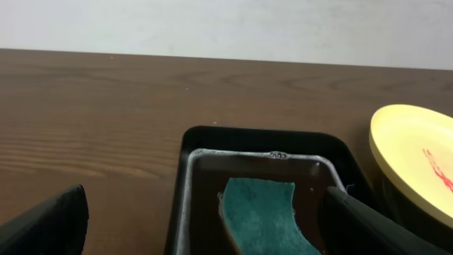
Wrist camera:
[INFO] required lateral move for the green sponge: Right.
[INFO] the yellow plate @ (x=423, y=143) distance (gripper tips): 37.4 cm.
[INFO] the small rectangular black tray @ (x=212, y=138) along-axis offset from fingertips: 21.3 cm.
[INFO] Camera frame vertical offset sign from the tool axis for the green sponge: Down.
[INFO] end effector advance needed to reach the green sponge: 11.1 cm.
